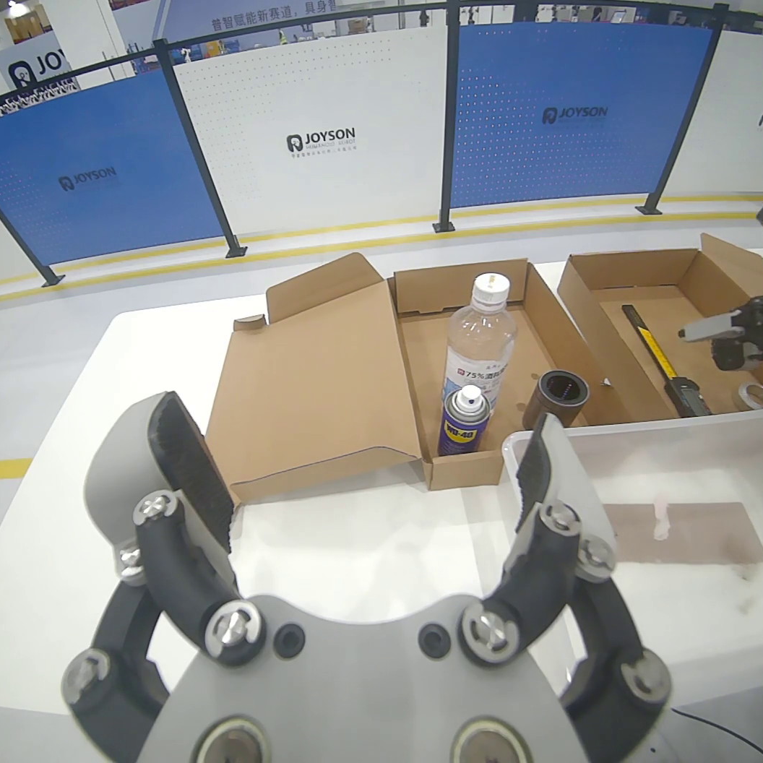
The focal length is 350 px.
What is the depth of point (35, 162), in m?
1.96
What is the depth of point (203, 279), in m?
2.24
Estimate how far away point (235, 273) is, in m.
2.25
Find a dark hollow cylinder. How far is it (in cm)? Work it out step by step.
Location: (555, 402)
Endpoints: (533, 394), (577, 414)
Size in pixels = sqrt((577 - 533)^2 + (414 - 394)^2) = 48 px
True size ≈ 4.7 cm
Distance = focal length * true size / size in pixels = 350 * 4.7 / 48 = 34.3 cm
